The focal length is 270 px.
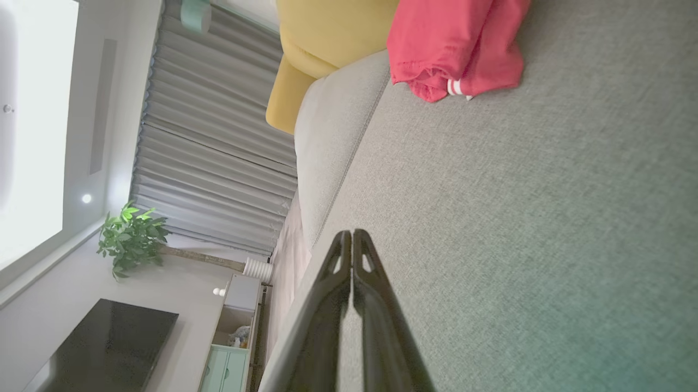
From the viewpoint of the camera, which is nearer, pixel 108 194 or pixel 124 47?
pixel 124 47

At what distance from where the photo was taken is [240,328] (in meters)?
2.723

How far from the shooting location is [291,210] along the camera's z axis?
367.5 cm

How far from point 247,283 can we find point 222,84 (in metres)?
2.402

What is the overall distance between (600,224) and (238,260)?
13.262ft

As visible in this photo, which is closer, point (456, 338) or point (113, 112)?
point (456, 338)

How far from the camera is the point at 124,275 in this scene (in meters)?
2.868

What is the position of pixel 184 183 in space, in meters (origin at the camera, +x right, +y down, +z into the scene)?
(-2.236, -0.462, 3.601)

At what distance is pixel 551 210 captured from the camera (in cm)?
12.3

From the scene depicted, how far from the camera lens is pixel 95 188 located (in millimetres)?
3192

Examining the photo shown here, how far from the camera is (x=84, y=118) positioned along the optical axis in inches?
103.97

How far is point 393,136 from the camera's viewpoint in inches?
11.25

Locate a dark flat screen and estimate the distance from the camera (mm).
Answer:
(103, 343), 2120 mm

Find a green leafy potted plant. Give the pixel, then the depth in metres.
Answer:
[130,240], 2.893 metres

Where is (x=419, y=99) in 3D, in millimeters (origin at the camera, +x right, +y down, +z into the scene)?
(67, -115, 260)

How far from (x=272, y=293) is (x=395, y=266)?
3.127m

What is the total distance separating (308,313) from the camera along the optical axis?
2.68 inches

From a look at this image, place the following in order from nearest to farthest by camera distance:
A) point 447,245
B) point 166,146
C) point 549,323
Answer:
1. point 549,323
2. point 447,245
3. point 166,146

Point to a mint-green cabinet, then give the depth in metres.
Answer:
[223,376], 2.080 metres

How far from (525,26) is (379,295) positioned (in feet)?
0.645
